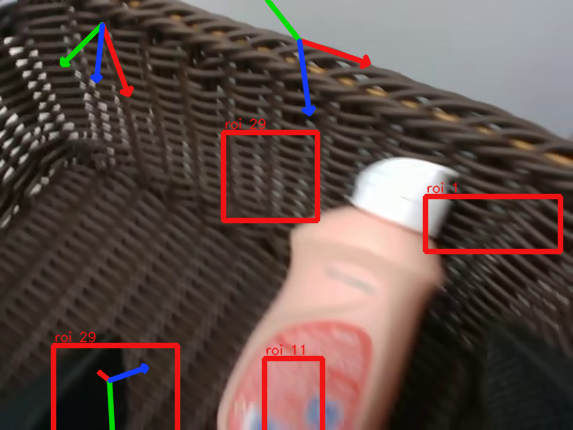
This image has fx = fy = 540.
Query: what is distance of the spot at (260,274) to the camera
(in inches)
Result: 10.6
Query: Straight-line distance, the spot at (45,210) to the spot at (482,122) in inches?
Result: 8.9
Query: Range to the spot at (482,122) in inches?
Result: 7.0
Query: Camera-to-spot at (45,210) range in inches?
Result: 11.5
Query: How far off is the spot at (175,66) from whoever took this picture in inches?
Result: 8.9
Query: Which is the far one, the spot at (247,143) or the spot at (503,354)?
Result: spot at (247,143)
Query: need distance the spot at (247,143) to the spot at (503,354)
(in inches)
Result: 6.5
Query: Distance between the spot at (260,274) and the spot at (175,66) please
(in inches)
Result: 4.2
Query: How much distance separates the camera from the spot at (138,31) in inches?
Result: 8.8
